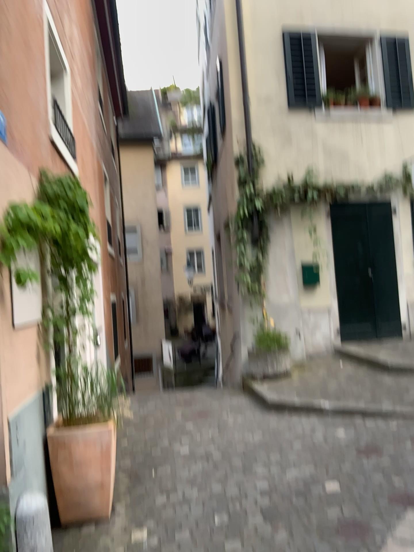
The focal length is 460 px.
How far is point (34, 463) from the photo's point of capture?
2559 mm

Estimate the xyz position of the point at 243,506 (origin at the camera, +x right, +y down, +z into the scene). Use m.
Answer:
(0.22, 1.44, 2.88)

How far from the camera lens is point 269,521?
105 inches

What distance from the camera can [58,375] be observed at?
317 centimetres

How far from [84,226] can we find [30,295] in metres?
0.84

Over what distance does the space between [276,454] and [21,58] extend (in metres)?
3.46

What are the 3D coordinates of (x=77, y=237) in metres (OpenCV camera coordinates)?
(-0.92, -0.26, 3.28)

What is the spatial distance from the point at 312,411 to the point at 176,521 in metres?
2.19

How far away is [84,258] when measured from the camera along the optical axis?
337 cm

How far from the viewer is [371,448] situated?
3.48 m

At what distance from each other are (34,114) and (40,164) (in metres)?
0.36

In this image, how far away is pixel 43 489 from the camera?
109 inches

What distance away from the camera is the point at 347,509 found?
2.69 metres

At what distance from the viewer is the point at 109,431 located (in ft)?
10.0

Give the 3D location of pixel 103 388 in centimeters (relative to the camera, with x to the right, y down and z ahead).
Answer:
(-71, 77, 314)

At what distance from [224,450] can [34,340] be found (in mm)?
1942

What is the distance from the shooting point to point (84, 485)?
9.87 feet
